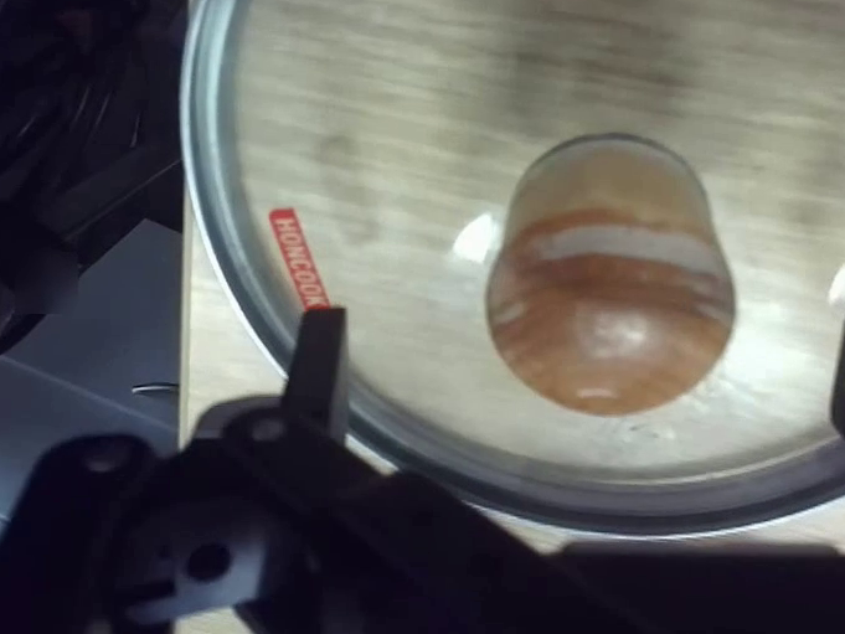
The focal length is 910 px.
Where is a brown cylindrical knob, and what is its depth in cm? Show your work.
Pixel: (612, 302)
Edge pixels: (487, 311), (717, 242)
Span in the image = √((717 - 487)² + (311 - 242)²) = 240 px
Real span ≈ 3.4 cm
Depth = focal length × real span / span in the image = 910 × 3.4 / 240 = 12.9 cm
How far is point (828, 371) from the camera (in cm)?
20.6
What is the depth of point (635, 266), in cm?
12.2
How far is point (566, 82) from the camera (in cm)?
18.8
